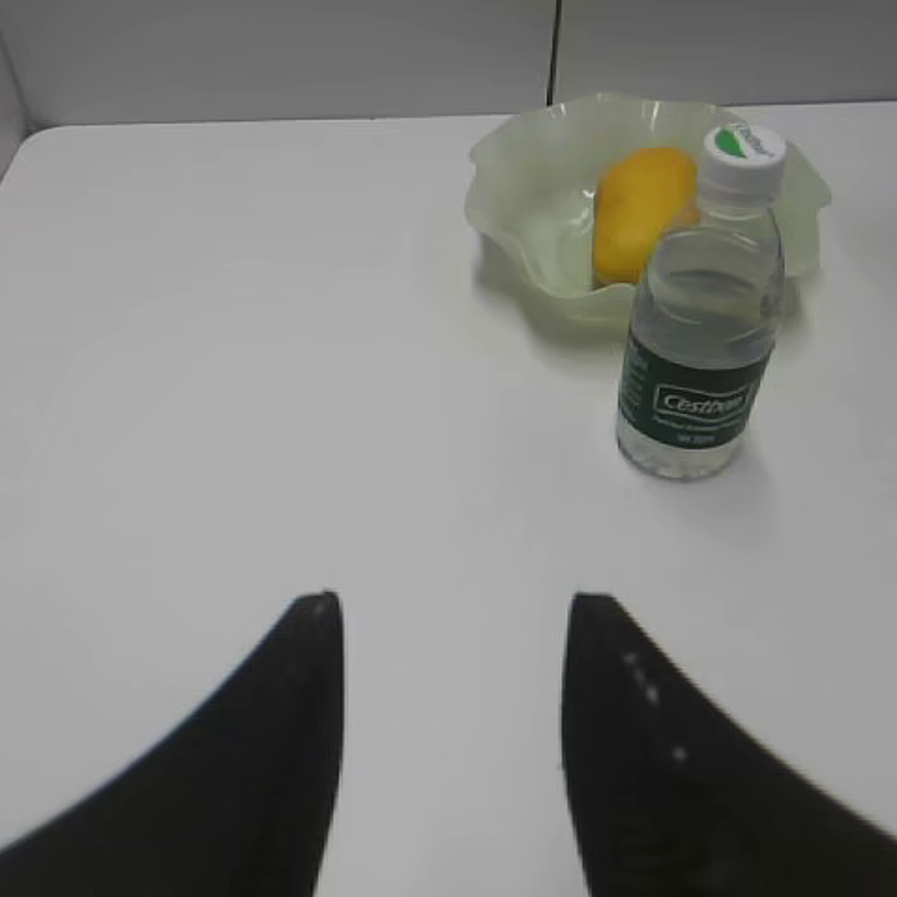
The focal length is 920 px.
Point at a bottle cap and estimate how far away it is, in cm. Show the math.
Position in the image: (740, 165)
Endpoints: (735, 205), (748, 124)
Size in pixels = √((748 − 735)² + (205 − 124)²) = 82 px
Physical size ≈ 3.1 cm
Depth = focal length × physical size / size in pixels = 920 × 3.1 / 82 = 34.8 cm
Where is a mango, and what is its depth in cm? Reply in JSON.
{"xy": [648, 186], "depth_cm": 53.8}
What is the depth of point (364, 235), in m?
0.602
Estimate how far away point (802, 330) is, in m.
0.532
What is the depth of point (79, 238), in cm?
60.3
